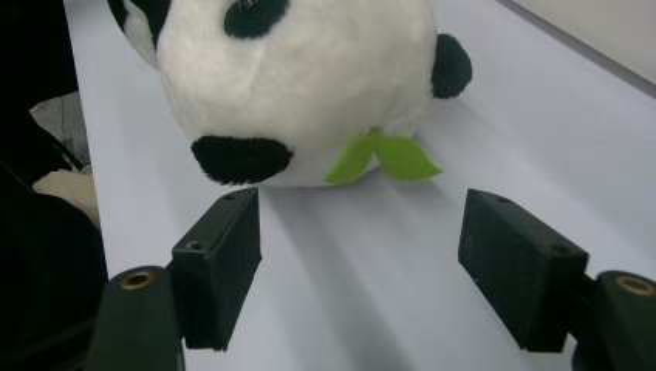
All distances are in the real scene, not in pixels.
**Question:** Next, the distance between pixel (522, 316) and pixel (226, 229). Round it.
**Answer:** around 3 inches

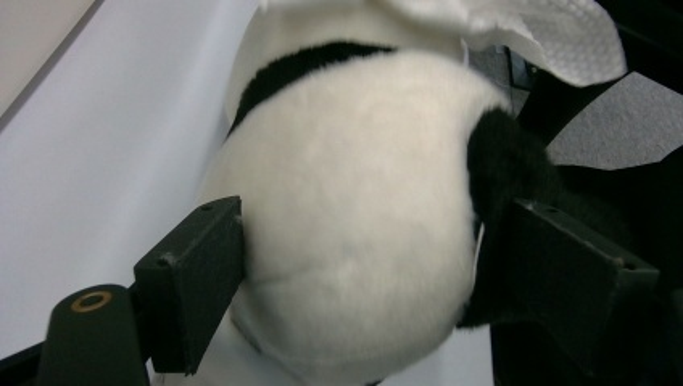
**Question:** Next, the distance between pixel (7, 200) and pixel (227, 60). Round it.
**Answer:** around 7 inches

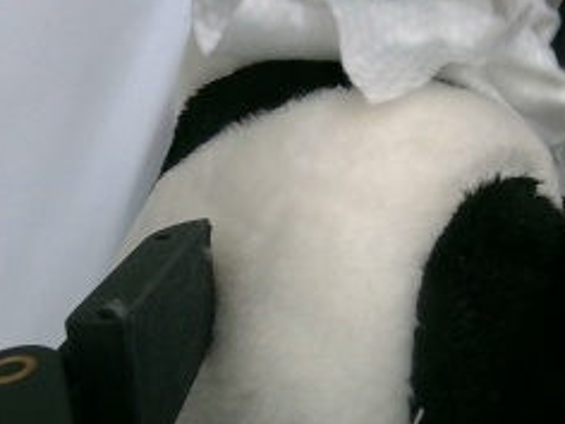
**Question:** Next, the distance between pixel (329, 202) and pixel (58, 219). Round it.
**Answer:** around 7 inches

